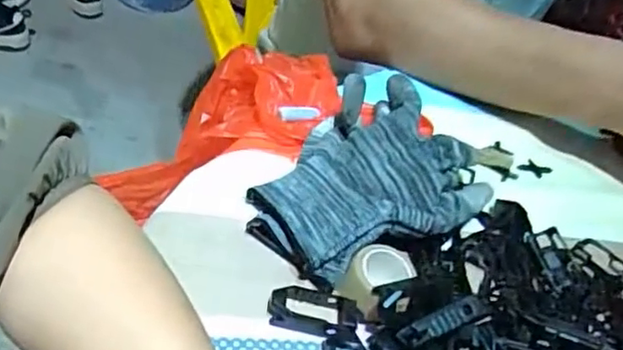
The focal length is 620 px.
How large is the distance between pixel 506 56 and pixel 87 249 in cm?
38.6

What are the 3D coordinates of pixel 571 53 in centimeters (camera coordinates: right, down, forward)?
(18.8, -8.7, 49.6)

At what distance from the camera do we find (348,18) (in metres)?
0.601

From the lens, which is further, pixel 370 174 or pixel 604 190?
pixel 604 190

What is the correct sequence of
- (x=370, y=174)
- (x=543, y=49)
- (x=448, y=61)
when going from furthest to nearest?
(x=448, y=61), (x=543, y=49), (x=370, y=174)

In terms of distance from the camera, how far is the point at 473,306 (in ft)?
1.077

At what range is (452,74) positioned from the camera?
56.3 centimetres

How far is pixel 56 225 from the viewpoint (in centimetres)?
26.3

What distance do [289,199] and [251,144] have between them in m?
0.083

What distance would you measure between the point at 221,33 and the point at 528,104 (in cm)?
55.2

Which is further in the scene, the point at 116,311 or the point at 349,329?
the point at 349,329

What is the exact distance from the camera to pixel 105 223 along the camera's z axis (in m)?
0.273

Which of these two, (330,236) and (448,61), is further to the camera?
(448,61)

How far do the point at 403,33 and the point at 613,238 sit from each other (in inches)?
9.26

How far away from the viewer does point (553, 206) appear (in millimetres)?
490

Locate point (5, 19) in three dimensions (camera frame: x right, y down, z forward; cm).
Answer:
(-89.6, -45.7, 176.0)

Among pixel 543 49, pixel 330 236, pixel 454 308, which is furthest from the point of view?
pixel 543 49

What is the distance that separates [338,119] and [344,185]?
66 mm

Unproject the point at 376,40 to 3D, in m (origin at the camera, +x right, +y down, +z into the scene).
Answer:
(0.056, -0.121, 0.592)

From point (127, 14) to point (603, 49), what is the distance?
1905 mm

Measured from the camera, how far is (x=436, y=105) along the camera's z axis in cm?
56.9

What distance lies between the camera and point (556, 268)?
0.416m

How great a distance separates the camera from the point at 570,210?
490 mm
